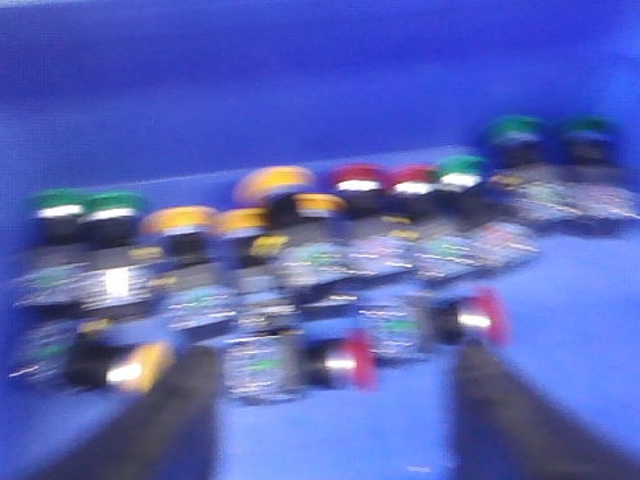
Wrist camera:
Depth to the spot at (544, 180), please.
42 cm
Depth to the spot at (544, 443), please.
8 cm
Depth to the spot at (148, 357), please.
36 cm
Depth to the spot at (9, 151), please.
38 cm
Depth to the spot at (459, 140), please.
46 cm
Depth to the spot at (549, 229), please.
42 cm
